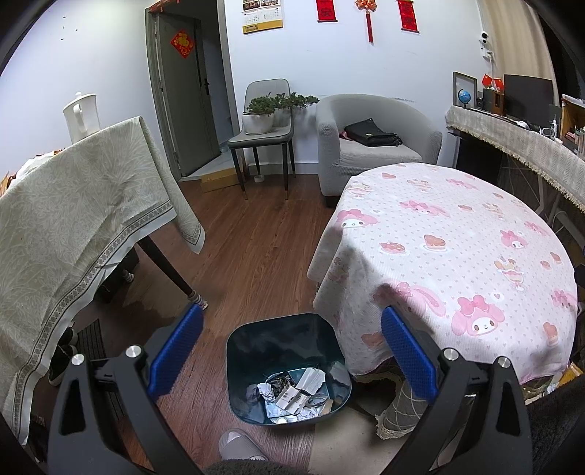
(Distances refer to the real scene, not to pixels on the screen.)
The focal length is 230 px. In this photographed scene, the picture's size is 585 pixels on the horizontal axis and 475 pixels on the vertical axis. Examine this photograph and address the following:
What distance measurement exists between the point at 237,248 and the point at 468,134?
170.4 centimetres

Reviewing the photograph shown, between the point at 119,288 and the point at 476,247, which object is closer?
the point at 476,247

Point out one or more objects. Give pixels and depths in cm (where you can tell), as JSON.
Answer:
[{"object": "grey slipper", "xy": [239, 446]}, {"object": "round counter", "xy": [456, 248], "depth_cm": 22.7}, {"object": "dark teal trash bin", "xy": [289, 368], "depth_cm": 59.5}]

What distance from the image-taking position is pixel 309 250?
1046 millimetres

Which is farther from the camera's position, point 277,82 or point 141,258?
point 277,82

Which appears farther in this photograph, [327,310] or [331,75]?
[331,75]

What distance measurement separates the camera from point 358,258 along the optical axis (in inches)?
9.78

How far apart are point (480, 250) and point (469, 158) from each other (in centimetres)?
153.4

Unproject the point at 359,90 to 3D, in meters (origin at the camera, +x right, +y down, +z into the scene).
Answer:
(0.506, -1.119, 1.325)

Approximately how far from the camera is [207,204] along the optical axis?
1.569 meters

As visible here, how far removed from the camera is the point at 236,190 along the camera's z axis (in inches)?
66.31

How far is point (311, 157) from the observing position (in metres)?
1.736

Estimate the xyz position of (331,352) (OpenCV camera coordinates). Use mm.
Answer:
(103, 276, 510)

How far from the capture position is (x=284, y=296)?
2.787 ft

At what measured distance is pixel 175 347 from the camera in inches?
3.02

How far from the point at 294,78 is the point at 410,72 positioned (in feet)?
2.927

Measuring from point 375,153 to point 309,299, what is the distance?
2.695ft

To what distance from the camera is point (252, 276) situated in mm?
949
